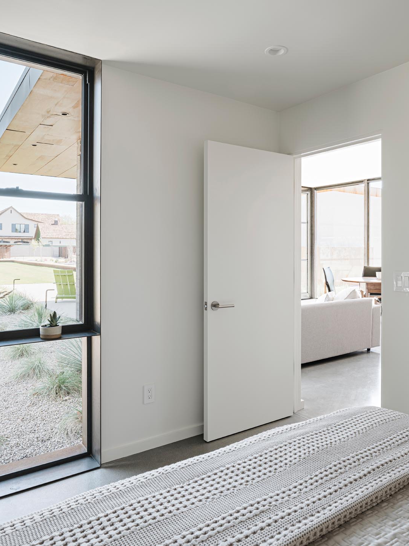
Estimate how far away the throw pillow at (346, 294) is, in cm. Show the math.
Edge pixels: (334, 298), (361, 295)
Actual size: about 34.6 cm
Size in pixels = sqrt((361 - 334)^2 + (298 - 295)^2) = 27 px
Focal length: about 410 px
Distance = focal length * actual size / size in pixels = 410 * 34.6 / 27 = 525.4 cm
